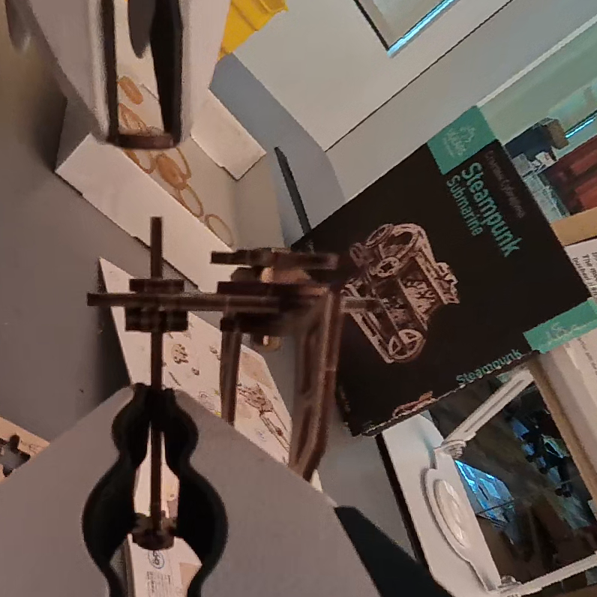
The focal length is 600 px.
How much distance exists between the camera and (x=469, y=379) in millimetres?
430

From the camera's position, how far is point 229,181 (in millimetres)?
535

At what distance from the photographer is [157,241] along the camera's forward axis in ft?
0.470

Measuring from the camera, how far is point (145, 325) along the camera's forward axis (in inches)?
5.24

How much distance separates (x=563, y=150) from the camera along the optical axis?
13.322 feet

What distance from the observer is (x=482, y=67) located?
353.4cm

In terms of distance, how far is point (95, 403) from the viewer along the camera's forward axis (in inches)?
9.69

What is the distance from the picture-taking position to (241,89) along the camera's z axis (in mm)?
725
